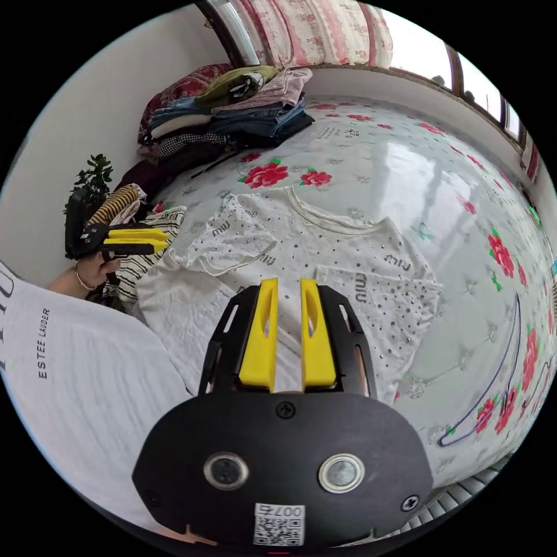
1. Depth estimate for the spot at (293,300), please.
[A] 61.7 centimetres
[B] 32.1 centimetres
[B] 32.1 centimetres
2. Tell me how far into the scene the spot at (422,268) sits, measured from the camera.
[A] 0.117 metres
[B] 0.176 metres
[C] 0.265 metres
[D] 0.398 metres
[C] 0.265 metres
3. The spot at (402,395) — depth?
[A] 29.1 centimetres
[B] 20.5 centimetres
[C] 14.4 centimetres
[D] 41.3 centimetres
[B] 20.5 centimetres
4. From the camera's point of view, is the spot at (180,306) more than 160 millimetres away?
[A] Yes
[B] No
[A] Yes
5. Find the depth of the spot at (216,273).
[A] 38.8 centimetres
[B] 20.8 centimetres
[A] 38.8 centimetres
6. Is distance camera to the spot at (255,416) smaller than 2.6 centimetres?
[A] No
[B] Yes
[A] No
